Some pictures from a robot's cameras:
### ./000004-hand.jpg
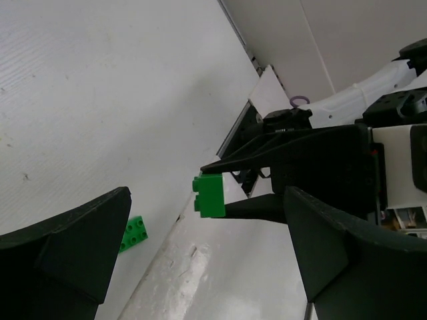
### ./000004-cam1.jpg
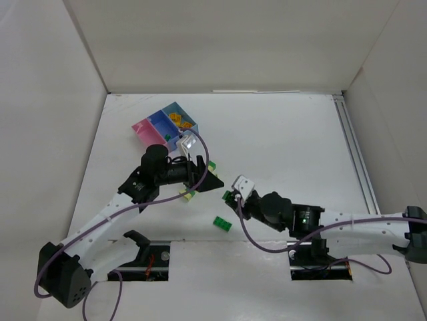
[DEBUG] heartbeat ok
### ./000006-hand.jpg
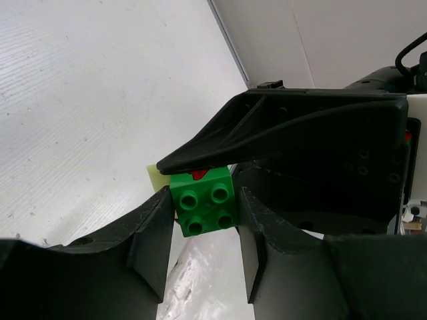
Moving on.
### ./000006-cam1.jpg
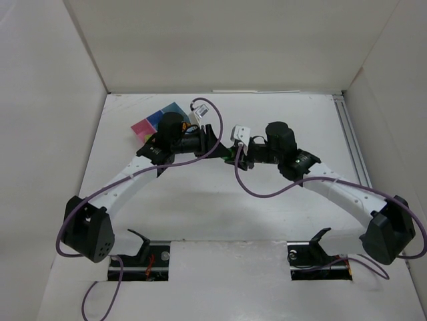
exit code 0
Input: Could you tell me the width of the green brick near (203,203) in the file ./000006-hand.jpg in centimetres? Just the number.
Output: 3.2
